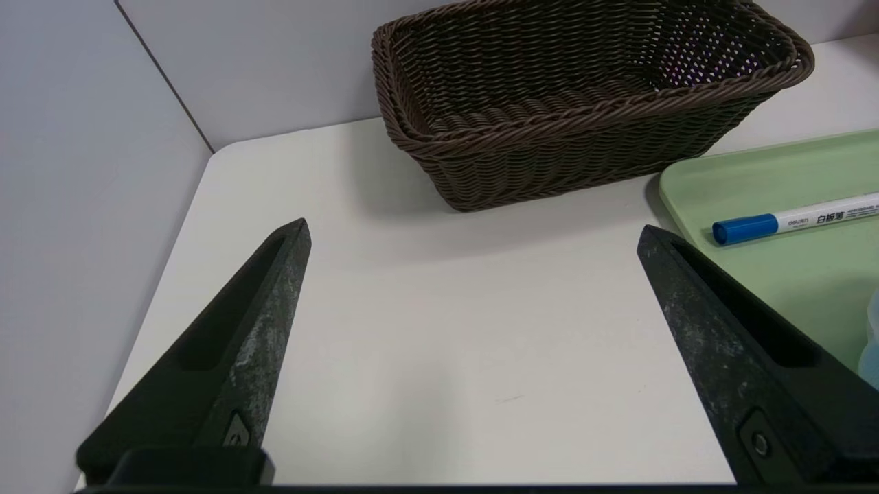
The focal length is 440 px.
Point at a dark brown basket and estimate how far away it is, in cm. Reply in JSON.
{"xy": [551, 95], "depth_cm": 45.4}
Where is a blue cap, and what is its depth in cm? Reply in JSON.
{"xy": [737, 230], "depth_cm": 30.8}
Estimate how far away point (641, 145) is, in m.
0.335
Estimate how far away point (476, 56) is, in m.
0.424
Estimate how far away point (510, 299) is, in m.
0.318
